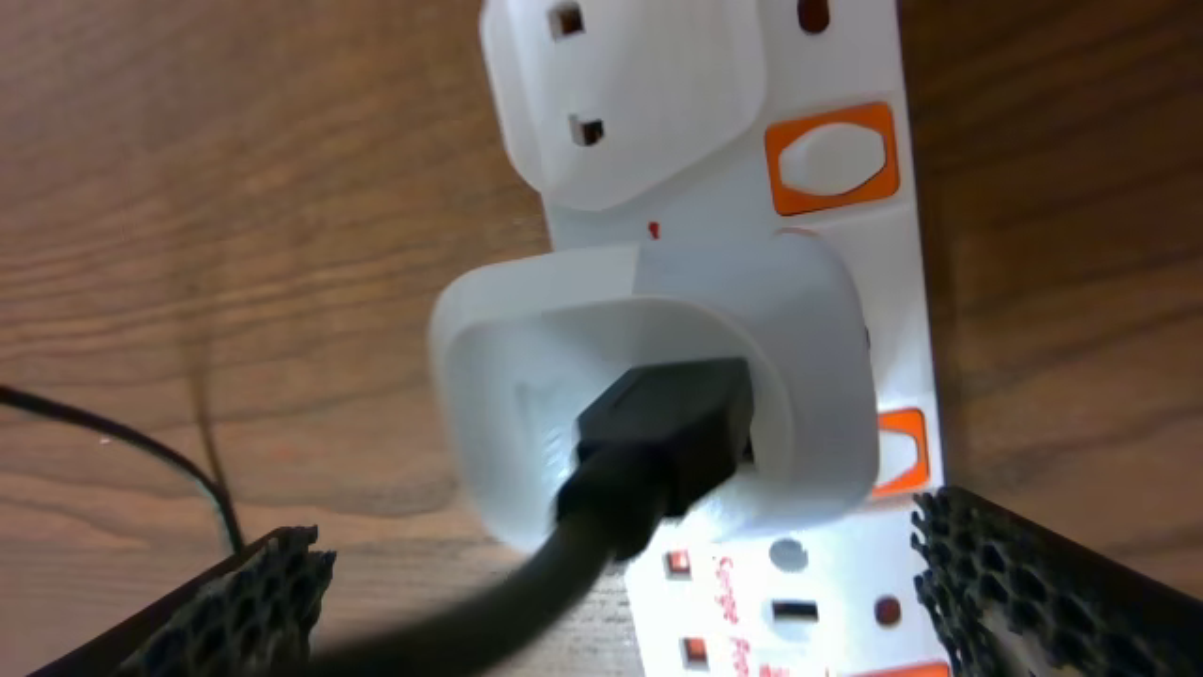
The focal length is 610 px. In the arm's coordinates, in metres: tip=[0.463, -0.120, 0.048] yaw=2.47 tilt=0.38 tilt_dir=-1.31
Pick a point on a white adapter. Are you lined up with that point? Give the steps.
White adapter: at (527, 414)
Spot straight below the gripper: (669, 431)
Error right in the picture: about -0.010 m
Error up in the picture: about 0.023 m
Picture right, in the arm's axes = (cos(yaw), sin(yaw)) = (cos(2.47), sin(2.47)) = (-0.783, 0.622)
Picture up, in the arm's axes = (-sin(yaw), cos(yaw)) = (-0.622, -0.783)
Move = error right * picture right + error up * picture up = -0.010 * (-0.783, 0.622) + 0.023 * (-0.622, -0.783) = (-0.006, -0.024) m
Target = tip + move = (0.463, -0.120) + (-0.006, -0.024) = (0.457, -0.144) m
Length of the move = sqrt((-0.006)^2 + (-0.024)^2) = 0.025 m
Lined up (within 0.02 m)? 0.025 >= 0.02, so no
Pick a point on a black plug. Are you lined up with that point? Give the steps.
Black plug: at (670, 424)
Spot straight below the gripper: (669, 431)
Error right in the picture: about 0.017 m
Error up in the picture: about 0.034 m
Picture right, in the arm's axes = (cos(yaw), sin(yaw)) = (cos(2.47), sin(2.47)) = (-0.783, 0.622)
Picture up, in the arm's axes = (-sin(yaw), cos(yaw)) = (-0.622, -0.783)
Move = error right * picture right + error up * picture up = 0.017 * (-0.783, 0.622) + 0.034 * (-0.622, -0.783) = (-0.034, -0.016) m
Target = tip + move = (0.463, -0.120) + (-0.034, -0.016) = (0.429, -0.136) m
Length of the move = sqrt((-0.034)^2 + (-0.016)^2) = 0.038 m
Lined up (within 0.02 m)? 0.038 >= 0.02, so no
